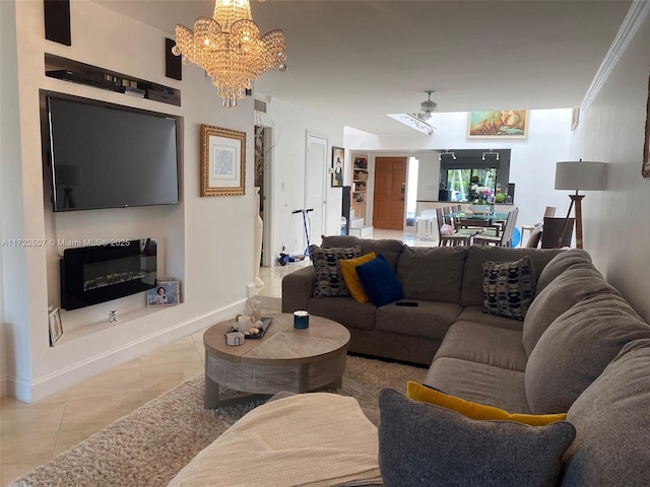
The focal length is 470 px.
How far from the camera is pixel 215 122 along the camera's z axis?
4.33 metres

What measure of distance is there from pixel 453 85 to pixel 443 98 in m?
0.90

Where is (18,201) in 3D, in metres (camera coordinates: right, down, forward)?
(-1.81, -0.25, 2.79)

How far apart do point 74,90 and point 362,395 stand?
8.82 feet

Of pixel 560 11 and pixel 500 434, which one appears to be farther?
pixel 560 11

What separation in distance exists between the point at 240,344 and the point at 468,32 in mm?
2818

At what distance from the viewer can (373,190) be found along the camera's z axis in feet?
44.8

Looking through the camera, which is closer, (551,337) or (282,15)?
(551,337)

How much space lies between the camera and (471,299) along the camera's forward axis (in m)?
3.75

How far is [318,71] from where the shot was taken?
4875mm

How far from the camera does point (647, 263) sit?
242 centimetres

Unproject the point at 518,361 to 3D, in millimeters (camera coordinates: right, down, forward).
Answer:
(1049, 642, 2566)

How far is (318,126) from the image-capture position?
26.7 ft

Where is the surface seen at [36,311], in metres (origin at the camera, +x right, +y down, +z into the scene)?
(-1.78, 0.42, 2.91)

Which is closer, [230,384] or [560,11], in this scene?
[230,384]

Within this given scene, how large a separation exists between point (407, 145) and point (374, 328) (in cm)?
841

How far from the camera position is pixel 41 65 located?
2.80 metres

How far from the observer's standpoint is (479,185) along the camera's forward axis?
11820 mm

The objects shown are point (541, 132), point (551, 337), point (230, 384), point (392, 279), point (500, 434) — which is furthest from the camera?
point (541, 132)

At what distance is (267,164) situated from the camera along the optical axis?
266 inches

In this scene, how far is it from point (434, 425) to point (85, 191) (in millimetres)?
2838

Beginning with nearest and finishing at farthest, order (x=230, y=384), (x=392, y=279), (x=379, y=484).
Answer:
(x=379, y=484)
(x=230, y=384)
(x=392, y=279)

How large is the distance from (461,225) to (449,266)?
15.1ft
